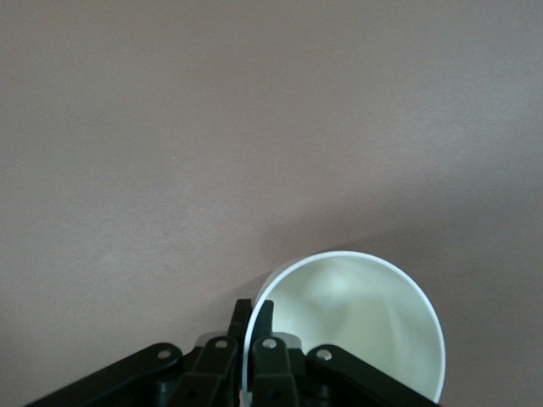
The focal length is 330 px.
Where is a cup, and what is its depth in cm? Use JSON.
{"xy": [357, 326], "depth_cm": 19.1}
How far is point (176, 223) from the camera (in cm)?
22.4
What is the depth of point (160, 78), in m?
0.23
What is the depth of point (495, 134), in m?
0.22
